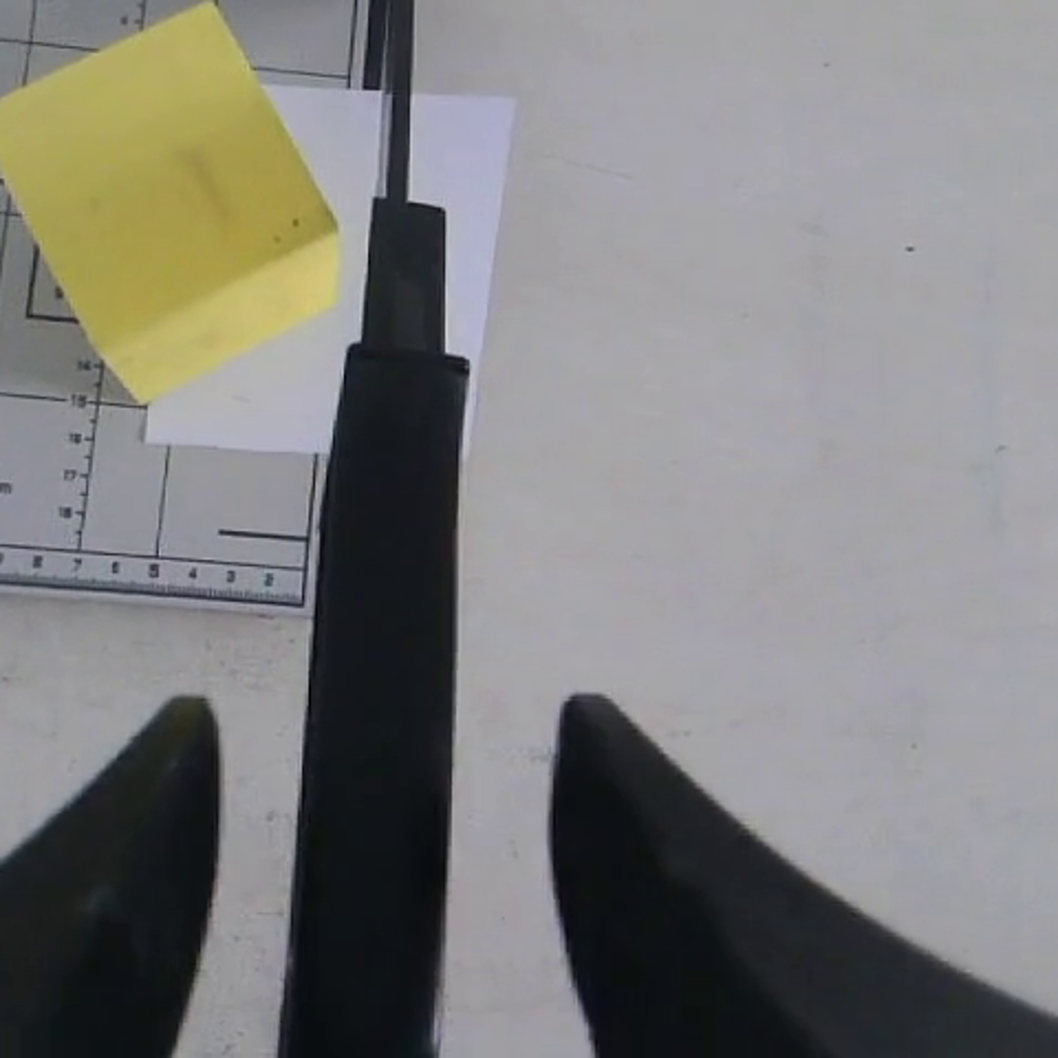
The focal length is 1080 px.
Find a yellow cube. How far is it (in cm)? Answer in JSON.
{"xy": [181, 221], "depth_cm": 24.0}
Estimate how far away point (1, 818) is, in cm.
31.2
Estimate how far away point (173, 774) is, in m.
0.10
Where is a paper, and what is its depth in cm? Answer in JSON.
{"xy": [270, 402], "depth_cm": 29.7}
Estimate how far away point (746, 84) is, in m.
0.36
